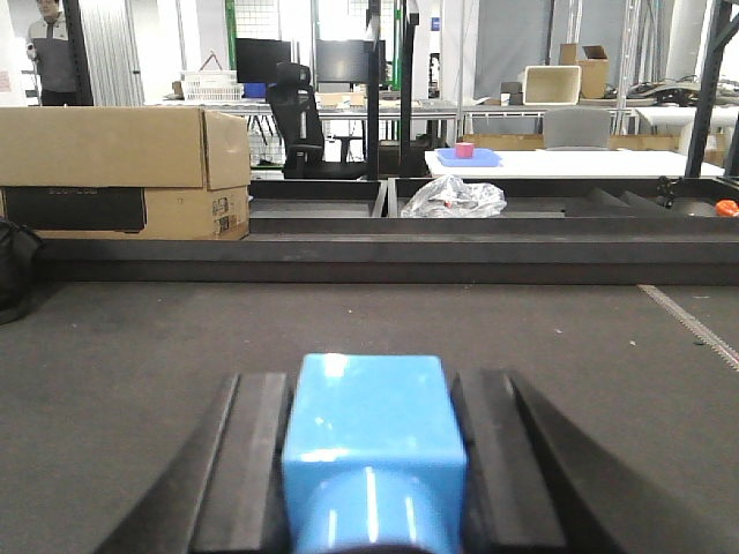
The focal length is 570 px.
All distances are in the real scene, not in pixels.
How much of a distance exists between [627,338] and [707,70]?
4.662 feet

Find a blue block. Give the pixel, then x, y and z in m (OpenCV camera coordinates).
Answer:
[372, 409], at (0.001, 0.025, 0.094)

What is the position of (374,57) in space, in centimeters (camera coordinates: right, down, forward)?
(2.1, -59.7, 169.8)

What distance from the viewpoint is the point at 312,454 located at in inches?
3.33

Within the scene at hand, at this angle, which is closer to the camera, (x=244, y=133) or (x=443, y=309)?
(x=443, y=309)

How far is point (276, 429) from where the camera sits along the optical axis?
9.0cm

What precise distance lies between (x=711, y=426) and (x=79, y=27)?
6.629 ft

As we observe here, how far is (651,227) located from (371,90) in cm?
98.1

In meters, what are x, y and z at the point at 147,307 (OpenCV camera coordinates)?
(-0.335, 0.076, 0.872)

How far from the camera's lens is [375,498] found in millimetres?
79

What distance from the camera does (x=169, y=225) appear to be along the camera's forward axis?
3.139ft

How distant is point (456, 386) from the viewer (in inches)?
3.98

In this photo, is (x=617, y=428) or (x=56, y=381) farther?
(x=56, y=381)

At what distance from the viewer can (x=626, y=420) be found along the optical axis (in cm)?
59.2

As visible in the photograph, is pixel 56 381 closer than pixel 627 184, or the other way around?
pixel 56 381

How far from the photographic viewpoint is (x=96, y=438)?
22.67 inches

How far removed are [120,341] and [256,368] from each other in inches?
8.28

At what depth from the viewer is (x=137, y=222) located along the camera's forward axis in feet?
3.13
